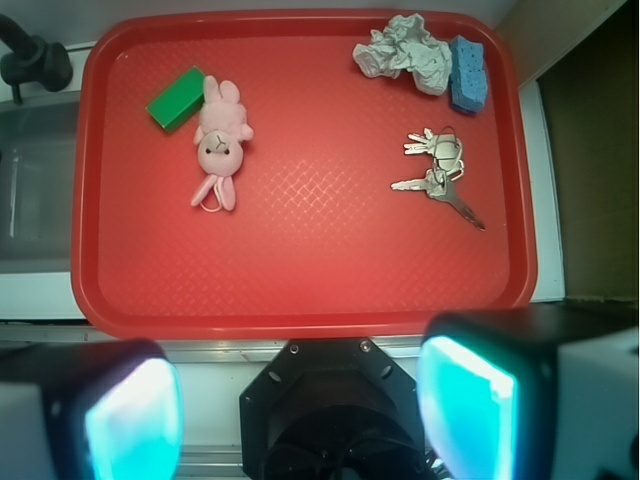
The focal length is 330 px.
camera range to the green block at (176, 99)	30.5 centimetres.
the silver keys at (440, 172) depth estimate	31.0 centimetres.
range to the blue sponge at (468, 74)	30.4 centimetres.
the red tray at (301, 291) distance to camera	29.9 centimetres.
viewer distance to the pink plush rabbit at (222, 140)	28.6 centimetres.
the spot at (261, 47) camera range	32.0 centimetres.
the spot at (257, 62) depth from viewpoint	31.9 centimetres.
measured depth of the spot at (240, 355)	30.1 centimetres.
